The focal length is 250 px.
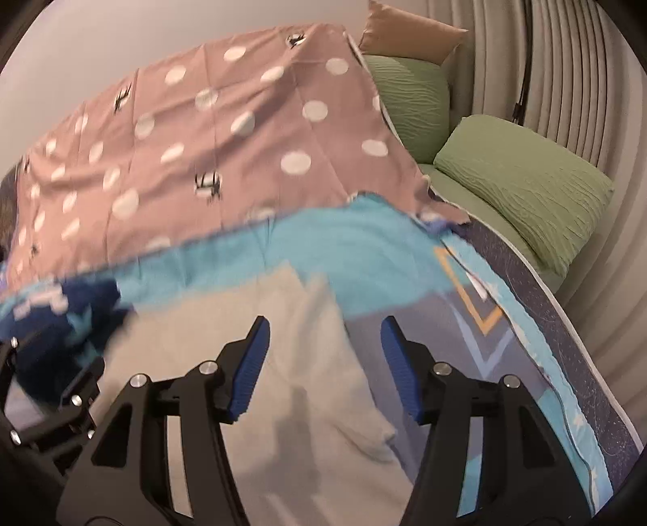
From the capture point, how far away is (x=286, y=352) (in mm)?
182

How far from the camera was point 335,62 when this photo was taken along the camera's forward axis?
610 millimetres

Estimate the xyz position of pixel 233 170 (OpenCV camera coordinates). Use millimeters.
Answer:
(-202, -192, 507)

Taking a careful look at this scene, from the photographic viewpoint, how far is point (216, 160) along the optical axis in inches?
20.09

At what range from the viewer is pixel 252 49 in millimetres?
563

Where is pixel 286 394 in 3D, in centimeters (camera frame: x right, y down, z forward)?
(-2.7, 9.7, 15.5)

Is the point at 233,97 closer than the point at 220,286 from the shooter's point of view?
No

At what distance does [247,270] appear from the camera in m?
0.31

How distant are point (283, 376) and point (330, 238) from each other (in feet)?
0.68

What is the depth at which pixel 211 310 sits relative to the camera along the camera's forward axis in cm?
23.3

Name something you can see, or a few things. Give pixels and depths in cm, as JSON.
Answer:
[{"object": "pink dotted sheet", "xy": [194, 153], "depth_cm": 50.2}]

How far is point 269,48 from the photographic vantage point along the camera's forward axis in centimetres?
57.2

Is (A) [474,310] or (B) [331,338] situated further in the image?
(A) [474,310]

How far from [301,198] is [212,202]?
178mm

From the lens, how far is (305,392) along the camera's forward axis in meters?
0.16

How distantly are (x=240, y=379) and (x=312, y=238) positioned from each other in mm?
279

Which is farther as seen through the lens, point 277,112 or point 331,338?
point 277,112

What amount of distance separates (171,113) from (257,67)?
0.29 meters
